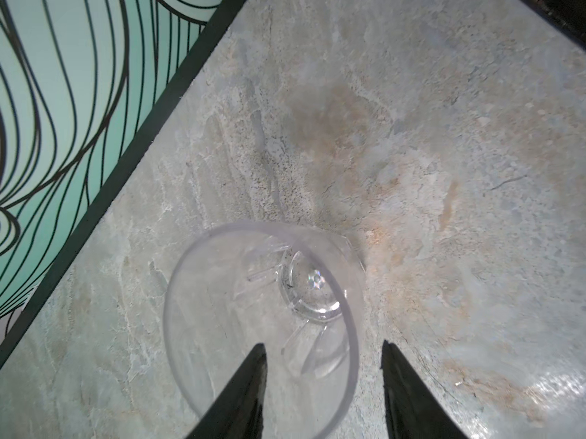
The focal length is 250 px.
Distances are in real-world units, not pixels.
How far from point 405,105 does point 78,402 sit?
42.0 cm

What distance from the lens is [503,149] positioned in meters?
0.130

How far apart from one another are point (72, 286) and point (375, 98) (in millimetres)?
348

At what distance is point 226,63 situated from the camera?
0.672ft

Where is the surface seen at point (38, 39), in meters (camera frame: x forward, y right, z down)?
(0.190, -0.171, -0.115)

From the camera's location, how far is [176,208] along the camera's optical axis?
0.763 feet

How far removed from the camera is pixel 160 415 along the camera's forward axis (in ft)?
0.823

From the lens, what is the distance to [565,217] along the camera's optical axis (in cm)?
11.9

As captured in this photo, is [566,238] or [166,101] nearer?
[566,238]

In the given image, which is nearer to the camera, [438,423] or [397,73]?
[438,423]

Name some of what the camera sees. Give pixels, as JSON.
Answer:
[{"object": "clear glass", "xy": [265, 315]}]

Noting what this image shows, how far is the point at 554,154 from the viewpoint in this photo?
0.120m

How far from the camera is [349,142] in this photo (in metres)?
0.166

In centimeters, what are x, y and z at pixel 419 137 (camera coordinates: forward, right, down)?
(14.8, 8.1, -4.9)

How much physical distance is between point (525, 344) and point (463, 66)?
158 millimetres

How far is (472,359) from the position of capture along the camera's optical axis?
5.54 inches

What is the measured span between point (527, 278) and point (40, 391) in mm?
490
